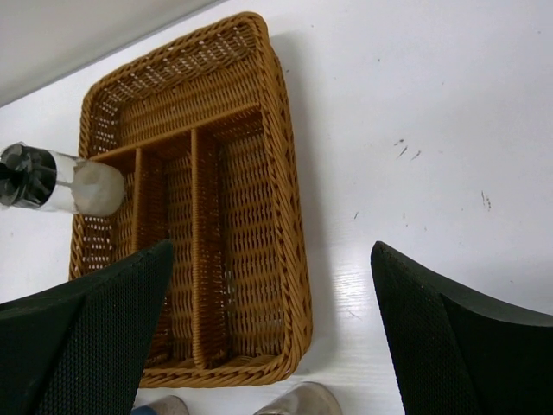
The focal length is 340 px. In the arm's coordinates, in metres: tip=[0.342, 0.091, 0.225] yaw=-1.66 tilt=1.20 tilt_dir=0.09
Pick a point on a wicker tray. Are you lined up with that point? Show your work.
Wicker tray: pixel (248, 298)
Where the gripper would land if lowered vertically: (368, 279)
Gap right in the picture ~ -0.126 m
Gap up in the picture ~ -0.017 m
Picture right, in the arm's axes = (cos(yaw), sin(yaw)) = (cos(-1.66), sin(-1.66)) = (-0.089, -0.996)
Picture up, in the arm's axes = (-sin(yaw), cos(yaw)) = (0.996, -0.089)
Move = gap right * picture right + gap up * picture up = -0.126 * (-0.089, -0.996) + (-0.017) * (0.996, -0.089) = (-0.006, 0.127) m
New position = tip + move = (0.342, 0.091) + (-0.006, 0.127) = (0.336, 0.218) m
Length of the move = sqrt((-0.006)**2 + 0.127**2) = 0.127 m
Lined up (within 0.02 m)? 0.127 >= 0.02, so no
